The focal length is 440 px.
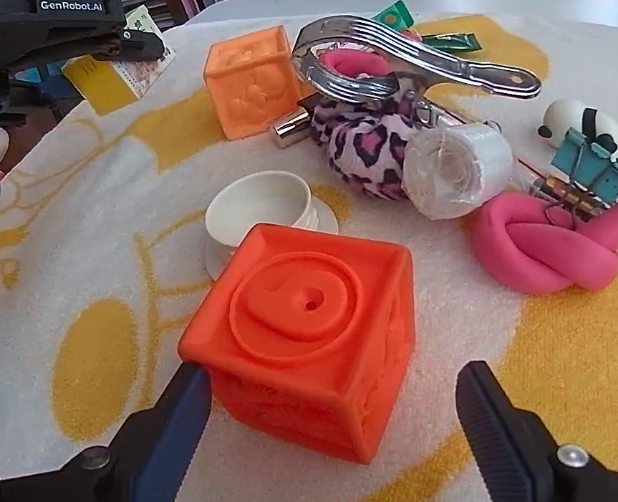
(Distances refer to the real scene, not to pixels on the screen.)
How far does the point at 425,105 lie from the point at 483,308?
0.103m

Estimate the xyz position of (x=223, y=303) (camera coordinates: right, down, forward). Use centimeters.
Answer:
(-2.4, 1.5, 12.2)

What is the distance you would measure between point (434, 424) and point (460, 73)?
0.150m

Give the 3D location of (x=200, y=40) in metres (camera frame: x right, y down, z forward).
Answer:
(-0.124, -0.235, 0.444)

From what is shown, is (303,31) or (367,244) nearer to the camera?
(367,244)

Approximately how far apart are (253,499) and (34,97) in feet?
0.815

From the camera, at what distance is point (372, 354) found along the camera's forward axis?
110 mm

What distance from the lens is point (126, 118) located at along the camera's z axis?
35.1 centimetres

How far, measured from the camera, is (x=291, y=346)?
10.9 centimetres

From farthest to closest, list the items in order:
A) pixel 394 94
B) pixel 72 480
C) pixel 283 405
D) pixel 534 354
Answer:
pixel 394 94
pixel 534 354
pixel 283 405
pixel 72 480

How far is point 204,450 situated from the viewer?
0.148 metres

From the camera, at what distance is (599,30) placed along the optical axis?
305 mm

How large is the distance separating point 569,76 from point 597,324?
0.207 meters

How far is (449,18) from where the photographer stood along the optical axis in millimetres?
343

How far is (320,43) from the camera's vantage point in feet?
0.596

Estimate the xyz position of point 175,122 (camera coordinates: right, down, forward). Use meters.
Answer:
(-0.104, -0.100, 0.320)

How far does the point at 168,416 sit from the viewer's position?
0.291 ft

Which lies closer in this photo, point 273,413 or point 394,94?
point 273,413

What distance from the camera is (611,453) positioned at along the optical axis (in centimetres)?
11.1

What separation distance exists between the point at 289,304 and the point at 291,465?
64 mm

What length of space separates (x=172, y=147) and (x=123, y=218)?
0.229ft

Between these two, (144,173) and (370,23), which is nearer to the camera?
(370,23)

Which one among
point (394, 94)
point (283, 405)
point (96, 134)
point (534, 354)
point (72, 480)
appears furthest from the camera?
point (96, 134)
